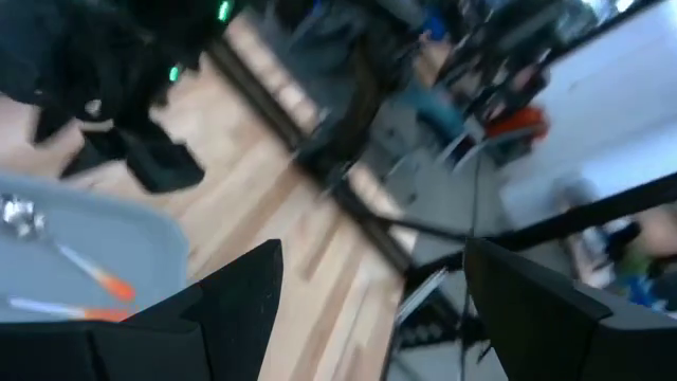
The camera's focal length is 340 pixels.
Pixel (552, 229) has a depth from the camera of 26 inches.
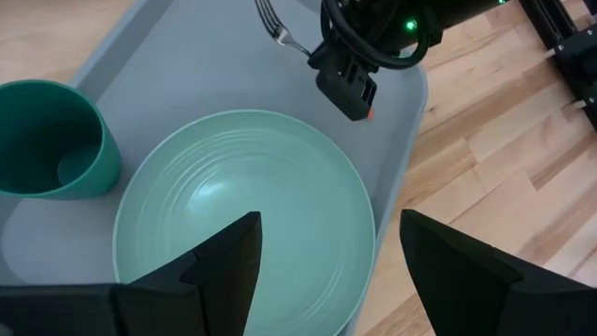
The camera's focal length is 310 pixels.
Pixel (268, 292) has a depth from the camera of 13 inches.
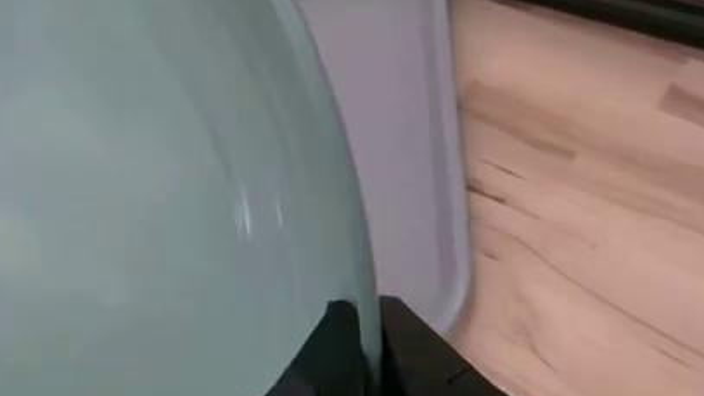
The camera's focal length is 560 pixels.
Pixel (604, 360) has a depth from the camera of 13 inches.
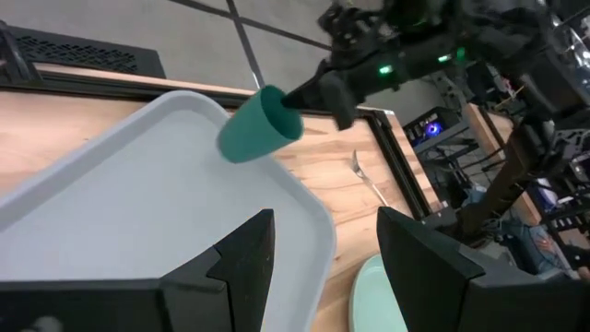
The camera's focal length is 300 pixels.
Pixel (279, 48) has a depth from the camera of 96 inches.
